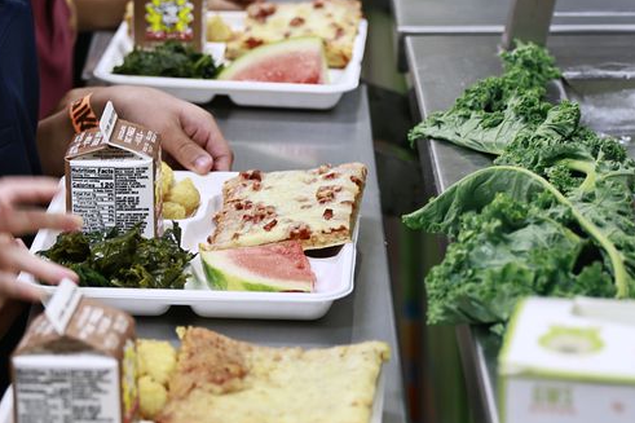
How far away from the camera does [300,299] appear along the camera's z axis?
2033mm

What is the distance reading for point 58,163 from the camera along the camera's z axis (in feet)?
9.76

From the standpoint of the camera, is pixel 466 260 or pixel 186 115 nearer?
pixel 466 260

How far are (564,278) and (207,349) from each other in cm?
53

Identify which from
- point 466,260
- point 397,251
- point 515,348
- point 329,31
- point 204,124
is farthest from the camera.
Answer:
point 397,251

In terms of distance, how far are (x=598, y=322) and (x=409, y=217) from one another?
78 centimetres

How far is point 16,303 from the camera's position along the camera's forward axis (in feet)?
7.09

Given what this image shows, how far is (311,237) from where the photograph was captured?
2.22 m

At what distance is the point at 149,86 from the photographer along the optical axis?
9.93 feet

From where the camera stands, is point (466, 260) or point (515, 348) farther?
point (466, 260)

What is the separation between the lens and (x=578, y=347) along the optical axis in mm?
1315

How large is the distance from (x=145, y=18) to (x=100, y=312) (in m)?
1.75

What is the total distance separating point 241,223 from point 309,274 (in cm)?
24

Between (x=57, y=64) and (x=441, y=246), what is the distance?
1706mm

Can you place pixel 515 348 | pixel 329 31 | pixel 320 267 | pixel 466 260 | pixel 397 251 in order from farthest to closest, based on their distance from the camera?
pixel 397 251
pixel 329 31
pixel 320 267
pixel 466 260
pixel 515 348

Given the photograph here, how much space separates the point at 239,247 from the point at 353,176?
32cm

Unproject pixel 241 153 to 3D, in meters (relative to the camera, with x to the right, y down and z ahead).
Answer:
(-0.18, -0.13, 2.83)

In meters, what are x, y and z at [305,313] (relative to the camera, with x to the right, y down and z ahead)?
(-0.02, 0.17, 2.07)

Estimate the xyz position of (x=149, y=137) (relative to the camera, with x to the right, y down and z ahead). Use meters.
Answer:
(-0.30, -0.13, 2.22)

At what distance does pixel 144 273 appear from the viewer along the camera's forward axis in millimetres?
2105

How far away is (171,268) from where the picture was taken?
6.99 feet

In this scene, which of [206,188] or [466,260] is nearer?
[466,260]

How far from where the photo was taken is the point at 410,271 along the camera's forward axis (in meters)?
4.05
